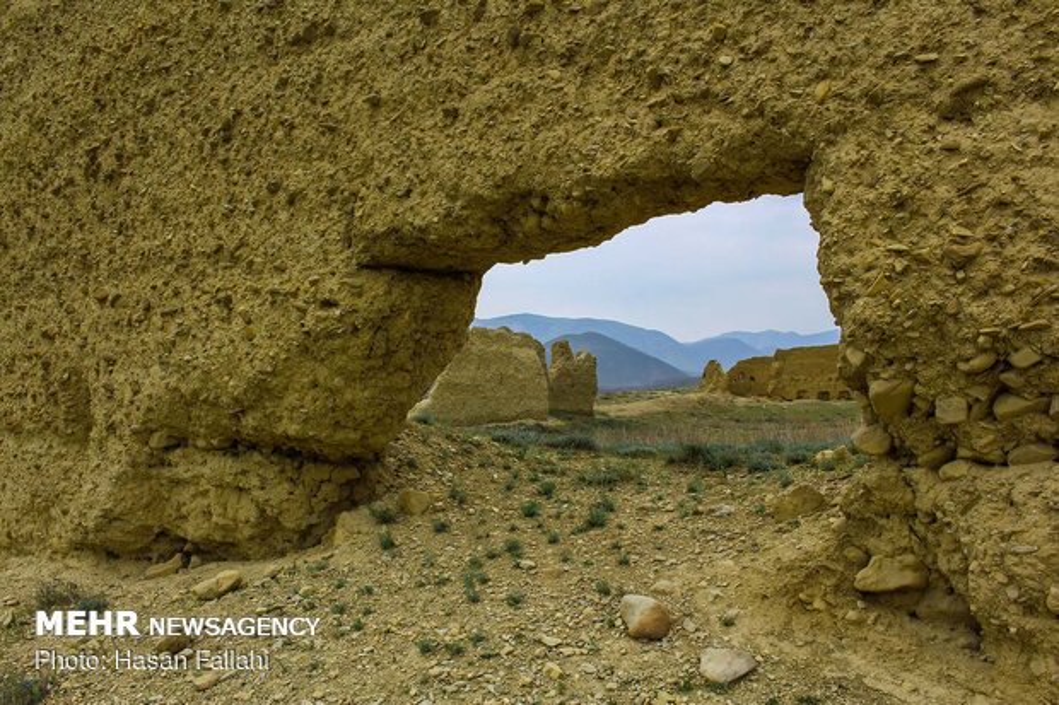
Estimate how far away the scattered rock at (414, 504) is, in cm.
542.2
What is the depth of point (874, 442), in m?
3.473
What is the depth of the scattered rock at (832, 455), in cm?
534.8
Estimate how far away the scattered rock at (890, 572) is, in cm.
340.4
